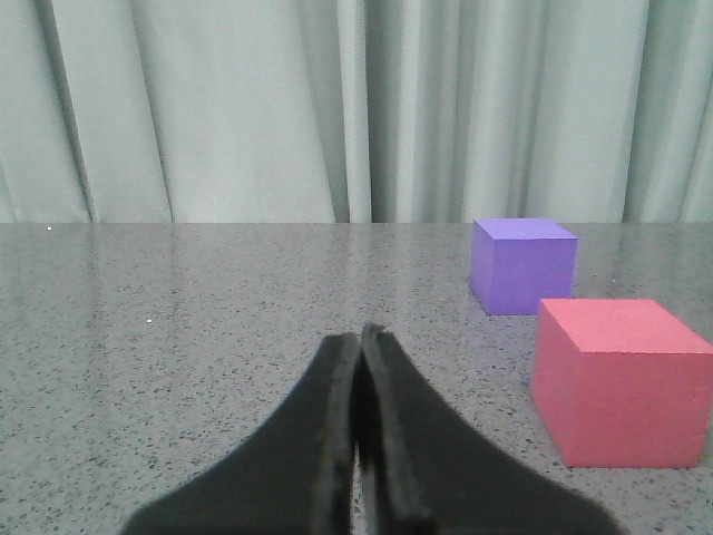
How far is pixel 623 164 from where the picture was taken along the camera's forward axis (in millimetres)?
657

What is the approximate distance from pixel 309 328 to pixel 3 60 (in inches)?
19.35

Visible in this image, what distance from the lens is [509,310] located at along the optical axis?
1.347 ft

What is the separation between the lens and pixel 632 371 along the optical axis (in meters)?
0.239

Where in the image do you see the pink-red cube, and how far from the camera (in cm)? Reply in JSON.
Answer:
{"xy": [621, 380], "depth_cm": 24.0}

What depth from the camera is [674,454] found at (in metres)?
0.250

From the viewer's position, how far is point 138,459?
0.258m

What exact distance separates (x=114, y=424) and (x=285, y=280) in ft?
0.714

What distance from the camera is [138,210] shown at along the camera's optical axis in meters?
0.667

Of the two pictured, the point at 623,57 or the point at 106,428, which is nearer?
the point at 106,428

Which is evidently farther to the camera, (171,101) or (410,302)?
(171,101)

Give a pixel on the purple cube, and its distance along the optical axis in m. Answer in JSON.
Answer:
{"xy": [523, 264], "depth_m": 0.400}

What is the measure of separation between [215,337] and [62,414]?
106 millimetres

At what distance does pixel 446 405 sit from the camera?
0.086 m

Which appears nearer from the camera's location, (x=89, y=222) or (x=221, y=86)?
(x=221, y=86)

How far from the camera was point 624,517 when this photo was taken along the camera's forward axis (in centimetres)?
22.5

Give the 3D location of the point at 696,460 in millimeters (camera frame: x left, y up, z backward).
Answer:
(-155, -100, -251)

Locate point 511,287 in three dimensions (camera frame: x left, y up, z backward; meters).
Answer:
(-0.114, -0.033, -0.405)

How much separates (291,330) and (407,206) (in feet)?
1.097
